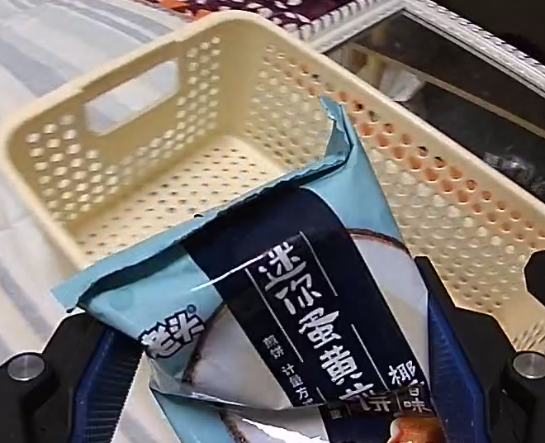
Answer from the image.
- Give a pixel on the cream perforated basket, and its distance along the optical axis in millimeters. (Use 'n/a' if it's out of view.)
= (82,127), 265 millimetres
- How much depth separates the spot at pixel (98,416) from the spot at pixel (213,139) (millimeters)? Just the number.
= 295
